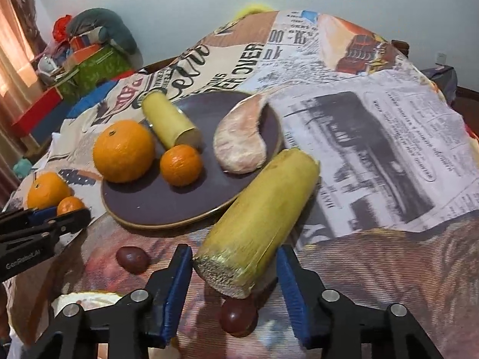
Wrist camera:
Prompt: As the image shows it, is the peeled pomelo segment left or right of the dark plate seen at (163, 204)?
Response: right

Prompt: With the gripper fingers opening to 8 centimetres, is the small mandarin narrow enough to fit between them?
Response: yes

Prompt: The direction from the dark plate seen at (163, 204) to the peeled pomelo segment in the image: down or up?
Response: up

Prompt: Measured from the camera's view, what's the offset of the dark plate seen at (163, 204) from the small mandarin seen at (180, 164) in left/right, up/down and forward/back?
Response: left by 2 centimetres, down by 3 centimetres and forward by 1 centimetre

